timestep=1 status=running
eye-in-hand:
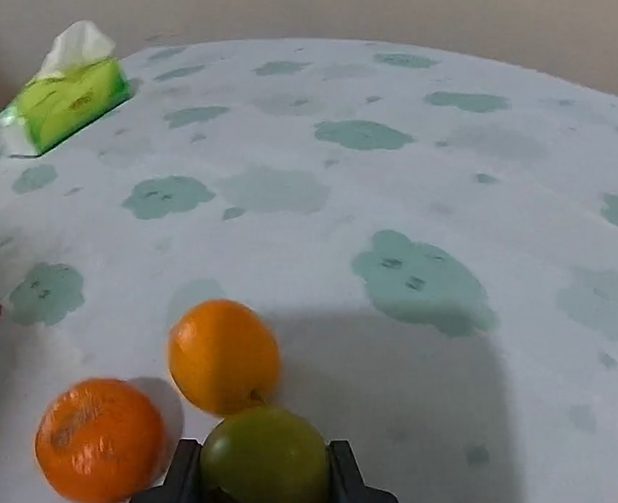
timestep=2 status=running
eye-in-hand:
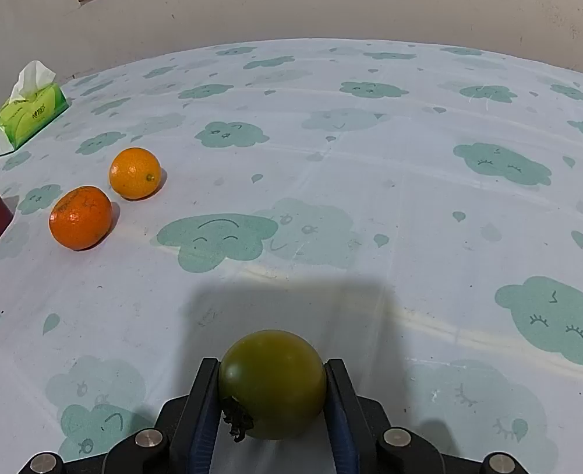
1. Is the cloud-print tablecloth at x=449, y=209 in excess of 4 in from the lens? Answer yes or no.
yes
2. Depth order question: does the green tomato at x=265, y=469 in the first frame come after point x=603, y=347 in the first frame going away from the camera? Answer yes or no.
no
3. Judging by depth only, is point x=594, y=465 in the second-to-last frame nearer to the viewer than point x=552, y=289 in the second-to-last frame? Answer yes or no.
yes
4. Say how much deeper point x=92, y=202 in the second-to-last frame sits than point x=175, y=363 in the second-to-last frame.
Estimated 5.7 in.
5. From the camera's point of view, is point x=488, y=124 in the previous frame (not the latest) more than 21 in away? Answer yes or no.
no
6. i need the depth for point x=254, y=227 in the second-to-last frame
8.7 in.
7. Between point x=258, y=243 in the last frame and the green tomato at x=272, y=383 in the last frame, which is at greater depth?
Point x=258, y=243 in the last frame is further away.
